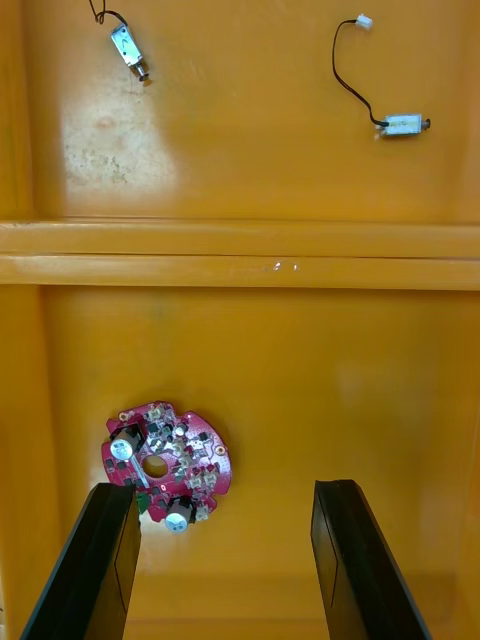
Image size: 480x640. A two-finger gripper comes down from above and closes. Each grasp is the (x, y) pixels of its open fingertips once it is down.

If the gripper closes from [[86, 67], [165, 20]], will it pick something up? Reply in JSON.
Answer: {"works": true}

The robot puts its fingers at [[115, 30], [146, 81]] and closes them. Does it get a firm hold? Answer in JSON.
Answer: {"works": false, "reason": "slips"}

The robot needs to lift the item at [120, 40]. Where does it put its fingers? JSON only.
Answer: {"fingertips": [[106, 69], [156, 43]]}

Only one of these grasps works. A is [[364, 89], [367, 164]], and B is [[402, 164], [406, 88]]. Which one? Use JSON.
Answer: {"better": "B", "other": "misses"}

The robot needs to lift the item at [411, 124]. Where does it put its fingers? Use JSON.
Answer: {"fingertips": [[404, 154], [405, 99]]}

